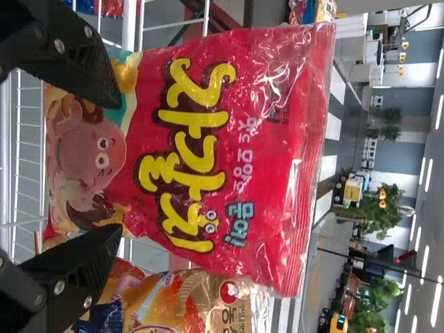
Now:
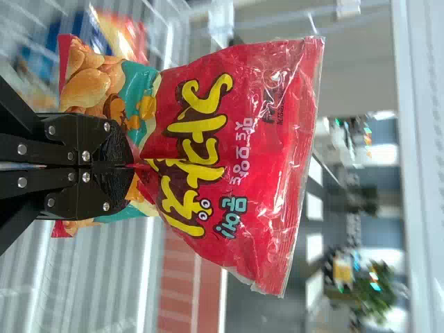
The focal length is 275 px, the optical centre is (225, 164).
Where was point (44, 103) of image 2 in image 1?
out of view
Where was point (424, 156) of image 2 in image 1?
out of view
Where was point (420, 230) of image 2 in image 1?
out of view
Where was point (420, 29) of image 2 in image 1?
out of view
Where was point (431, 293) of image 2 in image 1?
out of view
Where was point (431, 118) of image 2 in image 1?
out of view
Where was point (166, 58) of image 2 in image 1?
out of view
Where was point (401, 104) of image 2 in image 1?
out of view
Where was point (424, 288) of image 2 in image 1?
out of view
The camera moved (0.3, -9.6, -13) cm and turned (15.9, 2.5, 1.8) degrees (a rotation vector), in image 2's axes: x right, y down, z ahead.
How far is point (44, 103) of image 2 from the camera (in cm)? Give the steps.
In image 1: out of view, so can't triangulate
Estimated depth ~ 39.3 cm
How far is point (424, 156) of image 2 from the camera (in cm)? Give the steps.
In image 1: out of view, so can't triangulate
Estimated depth ~ 27.5 cm
